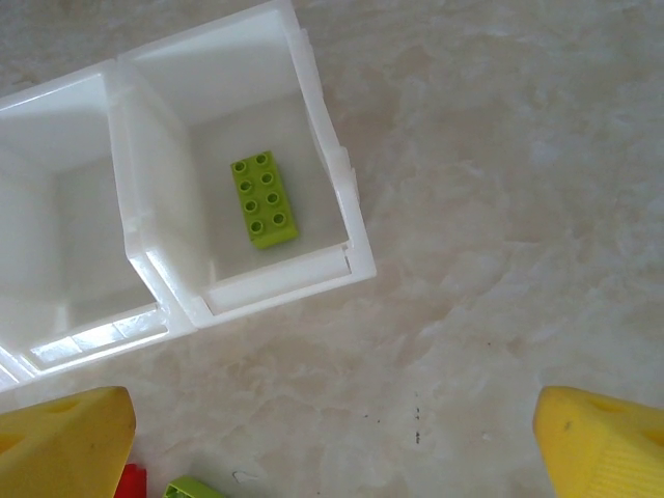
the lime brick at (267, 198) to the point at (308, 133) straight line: 7.2 cm
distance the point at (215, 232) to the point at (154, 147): 7.2 cm
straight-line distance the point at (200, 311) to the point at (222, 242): 6.9 cm
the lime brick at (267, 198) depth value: 28.0 cm
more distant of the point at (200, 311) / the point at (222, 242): The point at (222, 242)
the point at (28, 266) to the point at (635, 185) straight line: 42.9 cm
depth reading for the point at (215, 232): 30.5 cm
